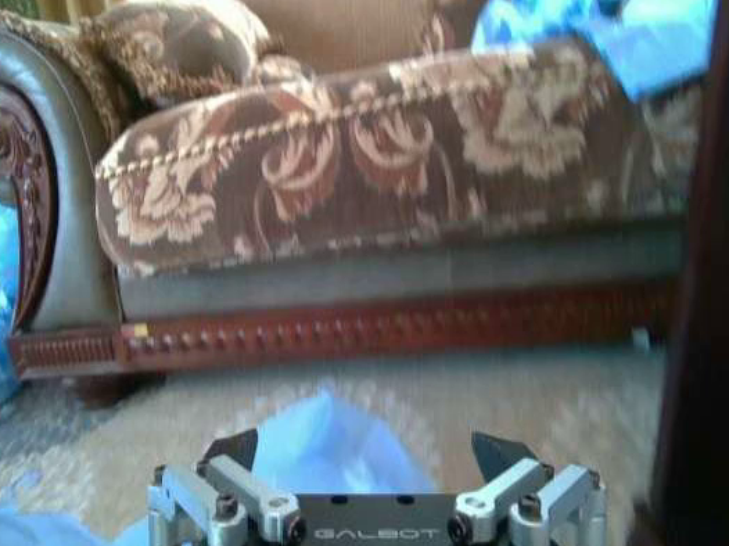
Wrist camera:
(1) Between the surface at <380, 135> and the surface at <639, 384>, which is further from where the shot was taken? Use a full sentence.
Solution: Between the surface at <639, 384> and the surface at <380, 135>, the one lying at greater depth is the surface at <639, 384>.
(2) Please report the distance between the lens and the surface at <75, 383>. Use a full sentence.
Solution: The distance from the camera to the surface at <75, 383> is 95.2 centimeters.
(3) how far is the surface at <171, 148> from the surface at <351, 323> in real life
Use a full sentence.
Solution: Going straight from the surface at <351, 323> to the surface at <171, 148> covers 40.6 centimeters.
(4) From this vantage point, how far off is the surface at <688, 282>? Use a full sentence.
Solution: The distance between the lens and the surface at <688, 282> is 47.9 centimeters.
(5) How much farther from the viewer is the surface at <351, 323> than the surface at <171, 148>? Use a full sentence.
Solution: Behind the surface at <171, 148>, at a greater camera distance, sits the surface at <351, 323>, by 12.2 centimeters.
